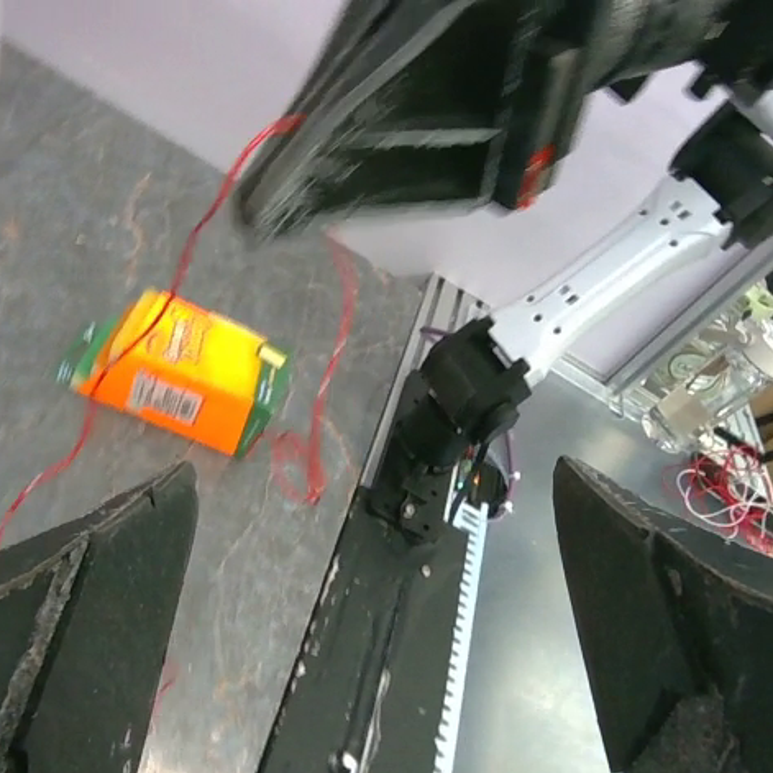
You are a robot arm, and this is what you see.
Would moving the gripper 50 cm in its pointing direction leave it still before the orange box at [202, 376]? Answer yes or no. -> no
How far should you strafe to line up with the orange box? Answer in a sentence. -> I'd say 12.6 cm to the left.
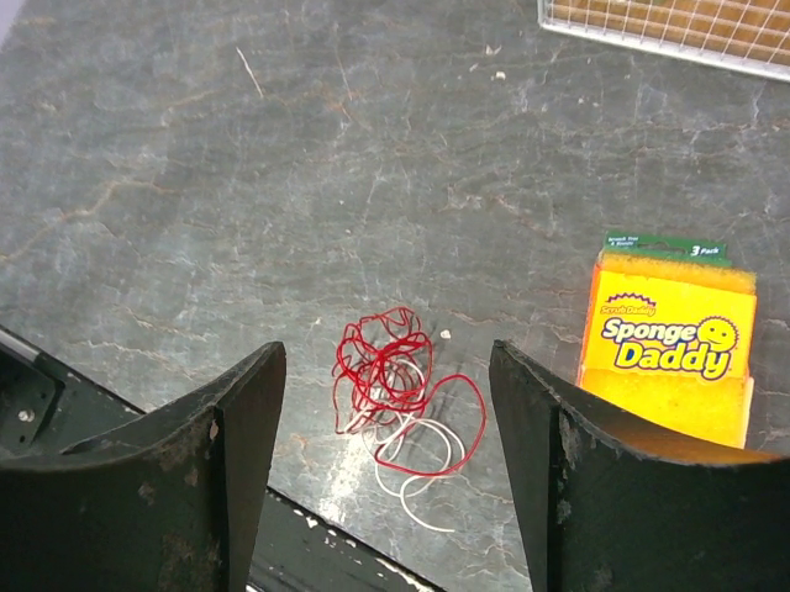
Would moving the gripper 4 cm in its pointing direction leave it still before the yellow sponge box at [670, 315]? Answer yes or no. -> yes
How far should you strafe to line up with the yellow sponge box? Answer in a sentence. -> I'd say 13.9 cm to the right.
